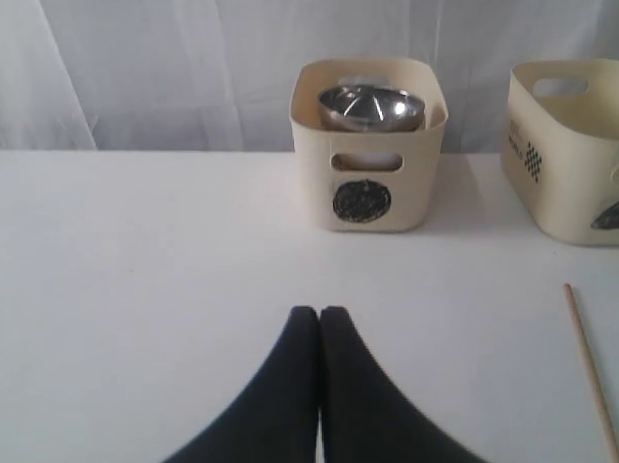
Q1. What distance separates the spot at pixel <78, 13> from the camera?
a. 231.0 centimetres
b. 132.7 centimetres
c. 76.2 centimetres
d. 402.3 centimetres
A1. c

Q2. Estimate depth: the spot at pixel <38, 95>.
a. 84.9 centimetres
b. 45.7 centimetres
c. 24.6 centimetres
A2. a

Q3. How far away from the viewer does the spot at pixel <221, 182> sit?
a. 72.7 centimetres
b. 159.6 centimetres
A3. a

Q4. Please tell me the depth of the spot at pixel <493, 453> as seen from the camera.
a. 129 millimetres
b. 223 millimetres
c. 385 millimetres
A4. c

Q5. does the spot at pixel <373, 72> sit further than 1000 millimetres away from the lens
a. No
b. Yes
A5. a

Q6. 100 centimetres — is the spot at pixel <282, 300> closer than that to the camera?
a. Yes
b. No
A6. a

